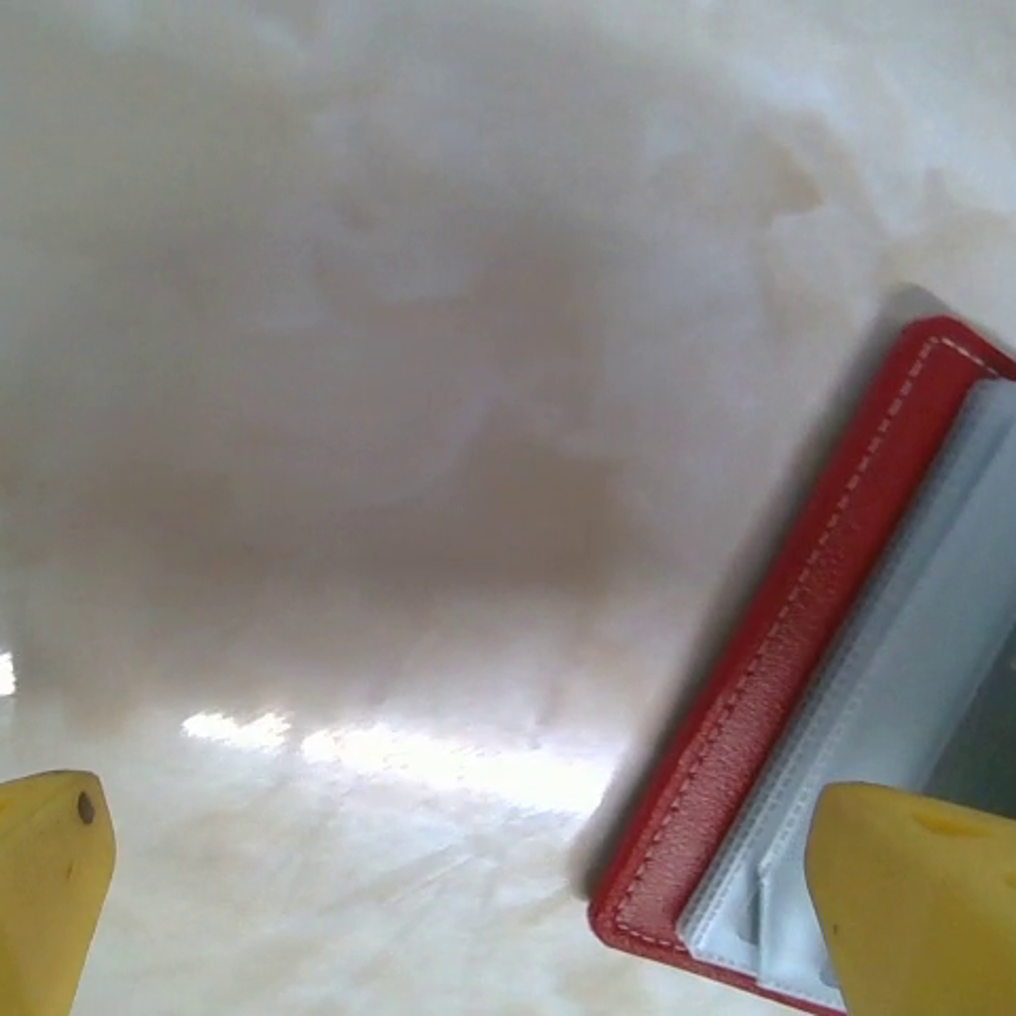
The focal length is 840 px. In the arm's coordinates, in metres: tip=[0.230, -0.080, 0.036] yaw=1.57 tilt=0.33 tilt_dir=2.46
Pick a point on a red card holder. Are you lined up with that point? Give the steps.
Red card holder: at (864, 487)
Going straight down, the gripper lands at: (421, 715)
Offset right in the image: about 0.062 m
Offset up in the image: about 0.032 m
Image right, in the arm's axes = (cos(yaw), sin(yaw)) = (cos(1.57), sin(1.57)) = (0.001, 1.000)
Image up, in the arm's axes = (-sin(yaw), cos(yaw)) = (-1.000, 0.001)
Move = offset right * image right + offset up * image up = 0.062 * (0.001, 1.000) + 0.032 * (-1.000, 0.001) = (-0.032, 0.062) m
Target = tip + move = (0.230, -0.080) + (-0.032, 0.062) = (0.198, -0.018) m
Distance to move = sqrt((-0.032)^2 + 0.062^2) = 0.070 m
Lined up (within 0.02 m)? 0.070 >= 0.02, so no
